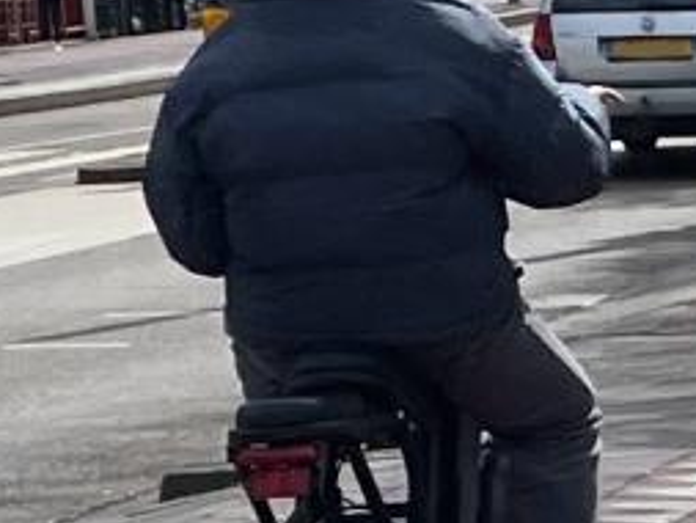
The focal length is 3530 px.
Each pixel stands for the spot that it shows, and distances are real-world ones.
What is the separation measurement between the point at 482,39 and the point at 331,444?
0.72m

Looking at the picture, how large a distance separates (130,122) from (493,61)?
28.0m

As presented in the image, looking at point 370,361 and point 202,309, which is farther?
point 202,309

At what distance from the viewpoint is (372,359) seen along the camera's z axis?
5547 millimetres

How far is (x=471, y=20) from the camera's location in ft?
18.7

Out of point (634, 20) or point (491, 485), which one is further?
point (634, 20)

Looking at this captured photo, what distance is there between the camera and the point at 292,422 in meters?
5.30

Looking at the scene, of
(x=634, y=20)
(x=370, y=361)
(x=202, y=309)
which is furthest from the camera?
(x=634, y=20)

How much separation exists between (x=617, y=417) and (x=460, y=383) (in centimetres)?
518

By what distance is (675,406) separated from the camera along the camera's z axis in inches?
431

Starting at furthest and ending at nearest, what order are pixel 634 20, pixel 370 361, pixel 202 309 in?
pixel 634 20 → pixel 202 309 → pixel 370 361

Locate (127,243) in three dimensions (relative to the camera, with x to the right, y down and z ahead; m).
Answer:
(-1.19, -0.10, 19.14)

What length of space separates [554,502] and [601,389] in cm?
567

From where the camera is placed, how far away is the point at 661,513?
28.6 feet

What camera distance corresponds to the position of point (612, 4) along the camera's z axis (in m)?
22.3

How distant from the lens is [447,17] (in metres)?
5.66

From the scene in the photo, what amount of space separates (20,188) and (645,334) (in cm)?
1164

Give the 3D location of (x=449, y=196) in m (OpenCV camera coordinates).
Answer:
(0.16, -0.10, 5.63)

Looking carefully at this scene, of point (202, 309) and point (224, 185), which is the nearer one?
point (224, 185)

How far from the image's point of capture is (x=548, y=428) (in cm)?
583

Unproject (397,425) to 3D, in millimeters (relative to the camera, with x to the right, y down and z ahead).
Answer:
(78, 259, 5588)

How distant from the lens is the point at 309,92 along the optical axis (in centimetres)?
562

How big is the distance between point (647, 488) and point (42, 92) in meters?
29.8
